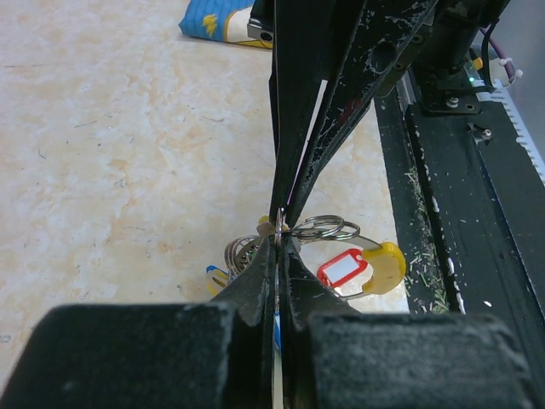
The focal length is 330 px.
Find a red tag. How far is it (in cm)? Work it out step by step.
Location: (339, 270)
Edges: (335, 257), (348, 279)
Span in pixels = √((348 − 335)² + (279 − 257)²) = 26 px
Actual span ≈ 2.1 cm
Distance from the camera = focal length × actual span ÷ span in pixels = 330 × 2.1 ÷ 26 = 26.7 cm
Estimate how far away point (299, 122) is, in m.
0.122
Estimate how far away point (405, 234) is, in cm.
32.2
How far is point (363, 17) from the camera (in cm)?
9.9
